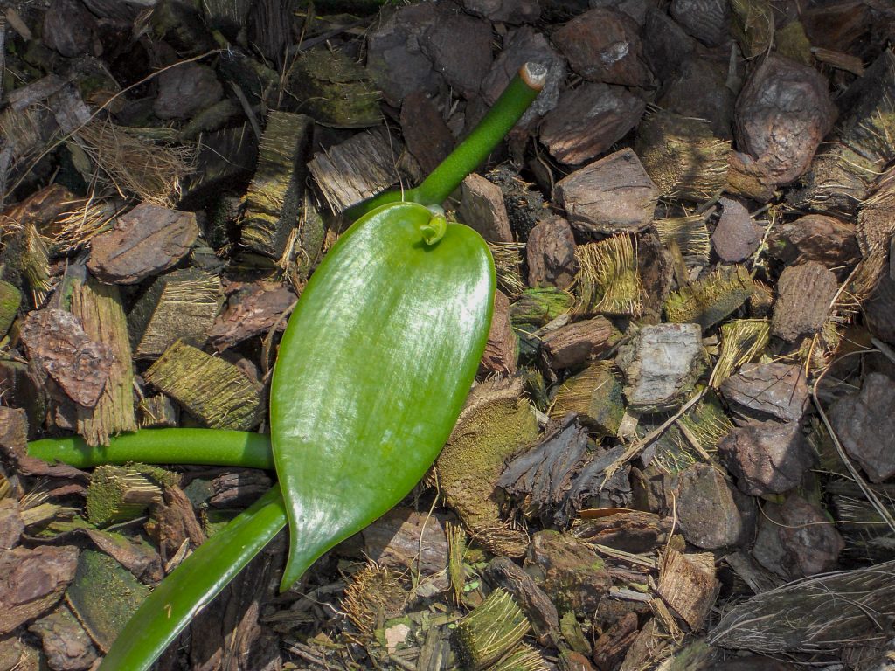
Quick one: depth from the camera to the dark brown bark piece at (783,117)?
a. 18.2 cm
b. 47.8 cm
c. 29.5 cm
b.

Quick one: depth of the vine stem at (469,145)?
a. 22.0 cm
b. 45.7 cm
b.

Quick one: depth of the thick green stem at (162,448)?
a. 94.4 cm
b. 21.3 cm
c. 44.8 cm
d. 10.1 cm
c.

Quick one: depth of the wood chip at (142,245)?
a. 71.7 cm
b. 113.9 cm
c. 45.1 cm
c.

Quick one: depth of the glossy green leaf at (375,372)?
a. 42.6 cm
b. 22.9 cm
a.

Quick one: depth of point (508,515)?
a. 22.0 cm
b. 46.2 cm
b.

